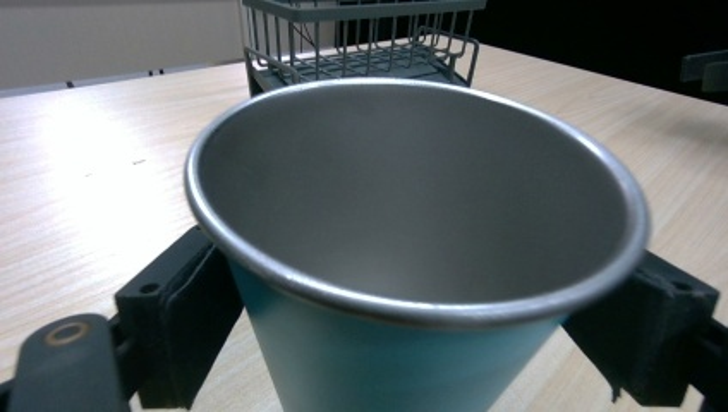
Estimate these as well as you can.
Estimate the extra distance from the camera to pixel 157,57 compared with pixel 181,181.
1204 millimetres

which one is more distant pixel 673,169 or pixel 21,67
pixel 21,67

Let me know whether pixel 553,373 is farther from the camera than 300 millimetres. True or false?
false

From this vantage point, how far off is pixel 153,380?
68 millimetres

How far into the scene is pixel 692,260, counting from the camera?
227 millimetres

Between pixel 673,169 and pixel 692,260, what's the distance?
139 millimetres

